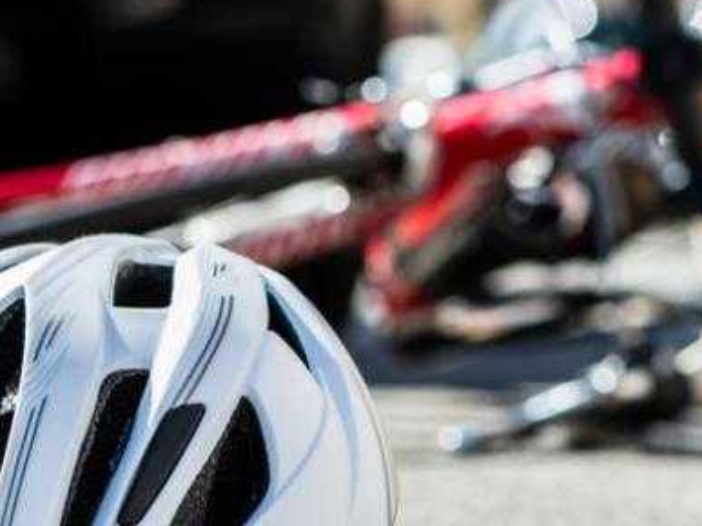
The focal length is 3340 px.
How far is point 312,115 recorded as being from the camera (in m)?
6.04

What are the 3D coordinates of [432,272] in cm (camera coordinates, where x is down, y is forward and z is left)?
(2, 600, -15)

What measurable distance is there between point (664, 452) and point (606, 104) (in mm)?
619

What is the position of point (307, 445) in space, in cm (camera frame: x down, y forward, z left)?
(18, 333, 4)

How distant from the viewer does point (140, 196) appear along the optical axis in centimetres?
555

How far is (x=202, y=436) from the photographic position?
3280 millimetres

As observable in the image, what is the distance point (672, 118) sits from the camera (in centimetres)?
569

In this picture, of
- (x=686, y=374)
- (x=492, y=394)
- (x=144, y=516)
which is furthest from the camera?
(x=492, y=394)

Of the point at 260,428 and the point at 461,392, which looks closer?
the point at 260,428

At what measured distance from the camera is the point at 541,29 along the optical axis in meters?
6.08

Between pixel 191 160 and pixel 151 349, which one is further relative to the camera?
pixel 191 160

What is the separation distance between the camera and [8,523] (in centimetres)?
323

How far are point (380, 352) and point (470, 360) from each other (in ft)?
1.47

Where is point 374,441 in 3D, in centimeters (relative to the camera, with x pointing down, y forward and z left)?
(18, 344, -2)

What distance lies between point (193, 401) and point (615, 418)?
2550mm

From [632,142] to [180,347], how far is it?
2662 mm

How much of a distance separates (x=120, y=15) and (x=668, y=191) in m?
1.12

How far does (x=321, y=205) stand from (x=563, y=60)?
0.50 metres

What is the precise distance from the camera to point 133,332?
132 inches

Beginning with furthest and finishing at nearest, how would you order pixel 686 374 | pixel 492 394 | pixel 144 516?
pixel 492 394 → pixel 686 374 → pixel 144 516

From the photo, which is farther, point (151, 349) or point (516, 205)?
point (516, 205)

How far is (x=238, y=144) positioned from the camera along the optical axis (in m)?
5.90

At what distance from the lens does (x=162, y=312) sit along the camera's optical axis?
134 inches
